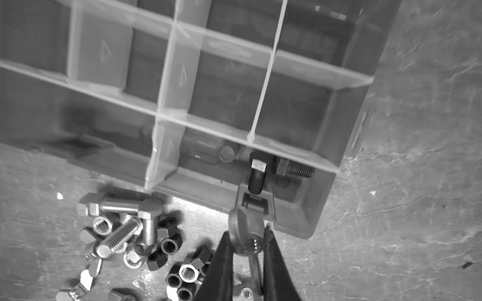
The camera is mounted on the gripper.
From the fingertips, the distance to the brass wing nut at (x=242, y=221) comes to 0.4in.
